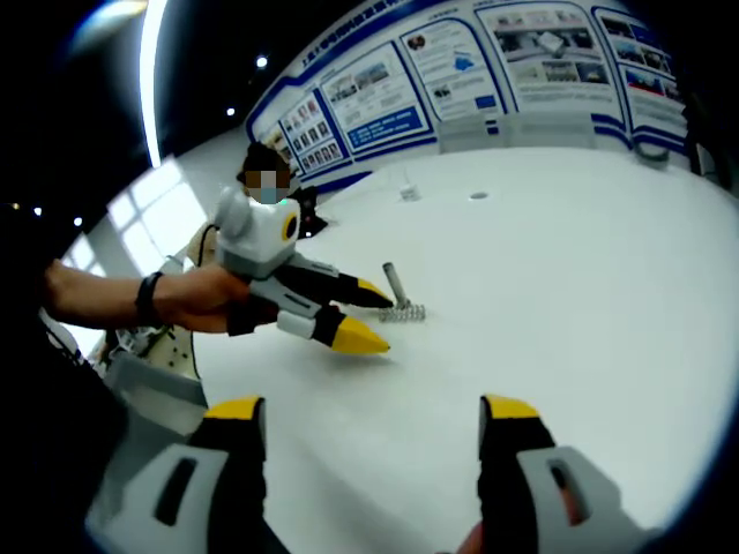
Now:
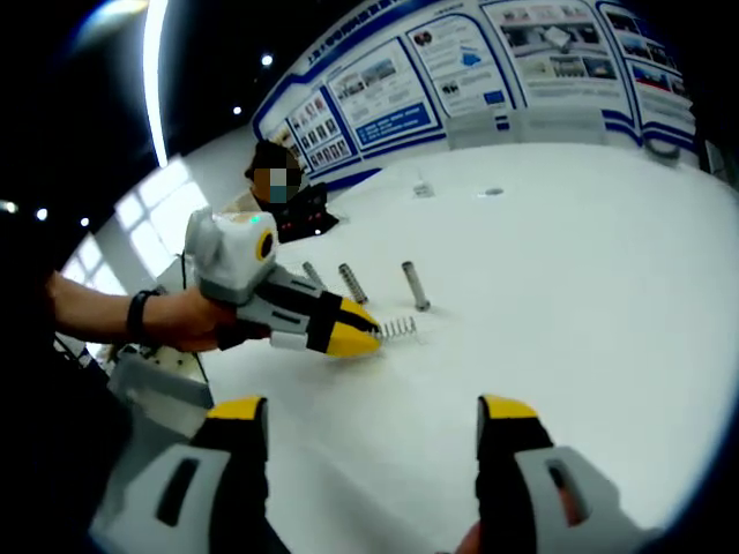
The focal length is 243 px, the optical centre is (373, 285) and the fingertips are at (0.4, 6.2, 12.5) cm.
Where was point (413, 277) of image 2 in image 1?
[394, 278]
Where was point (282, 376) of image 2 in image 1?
[279, 374]
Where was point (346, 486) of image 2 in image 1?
[344, 486]
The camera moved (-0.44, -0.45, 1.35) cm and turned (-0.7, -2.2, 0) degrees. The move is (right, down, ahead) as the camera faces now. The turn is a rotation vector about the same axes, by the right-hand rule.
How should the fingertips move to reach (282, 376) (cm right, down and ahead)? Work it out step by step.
Same point in image 1: (279, 374)
Lens distortion: small
With the camera's turn undone = (279, 374) rotated by (0.7, 2.2, 0) degrees = (290, 369)
Parallax in x = 290 - 282 = 8 px, too small to triangulate
Estimated depth: about 25.9 cm
Right of the camera: about -10.8 cm
Down from the camera: about 10.8 cm
From the fingertips = (right, down, depth) - fingertips = (-10.8, 10.8, 25.9) - (0.4, 6.2, 12.5) = (-11.2, 4.6, 13.4) cm
Between the fingers? no
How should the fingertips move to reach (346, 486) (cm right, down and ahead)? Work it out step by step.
Same point in image 1: (344, 486)
Lens distortion: too large to triangulate
Estimated depth: about 13.4 cm
Right of the camera: about -2.0 cm
Down from the camera: about 14.9 cm
From the fingertips = (right, down, depth) - fingertips = (-2.0, 14.9, 13.4) - (0.4, 6.2, 12.5) = (-2.4, 8.7, 0.9) cm
Between the fingers? no
